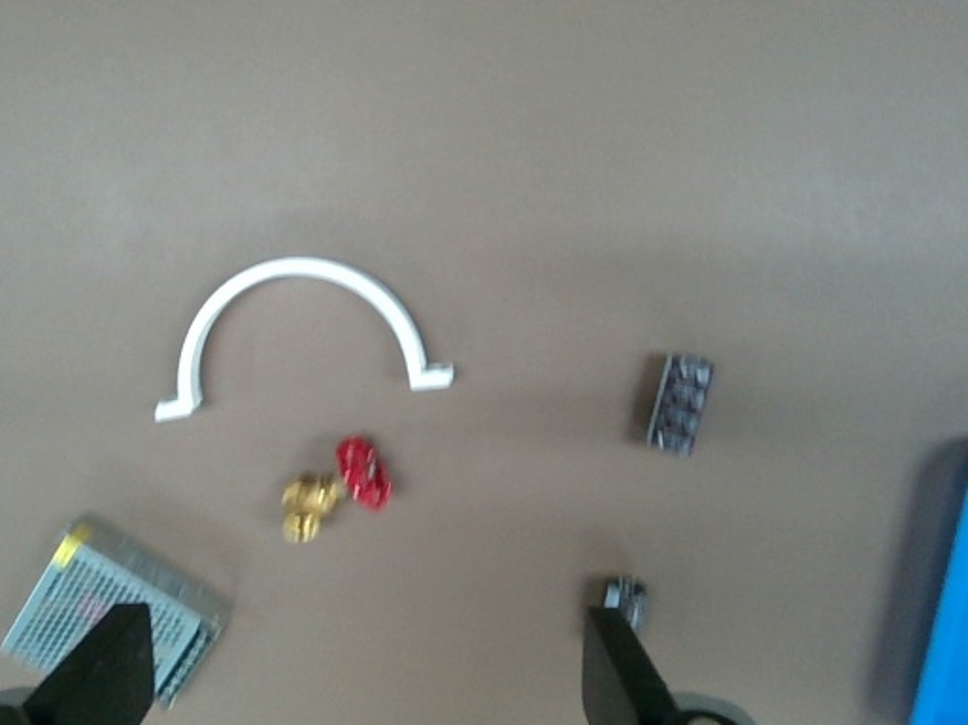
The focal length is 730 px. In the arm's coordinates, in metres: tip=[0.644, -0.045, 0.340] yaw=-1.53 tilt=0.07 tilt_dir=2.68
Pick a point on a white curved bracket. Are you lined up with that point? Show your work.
White curved bracket: at (427, 376)
Where the gripper would land: (414, 388)
Error right in the image ≈ 0.009 m
Error up in the image ≈ 0.012 m
Image right, in the arm's axes = (cos(yaw), sin(yaw)) = (cos(-1.53), sin(-1.53)) = (0.041, -0.999)
Image up, in the arm's axes = (-sin(yaw), cos(yaw)) = (0.999, 0.041)
Move = error right × image right + error up × image up = 0.009 × (0.041, -0.999) + 0.012 × (0.999, 0.041) = (0.012, -0.008) m
Target = tip + move = (0.644, -0.045) + (0.012, -0.008) = (0.656, -0.053) m
Length of the move = √(0.012² + (-0.008)²) = 0.014 m
Lined up (within 0.02 m)? 0.014 < 0.02, so yes
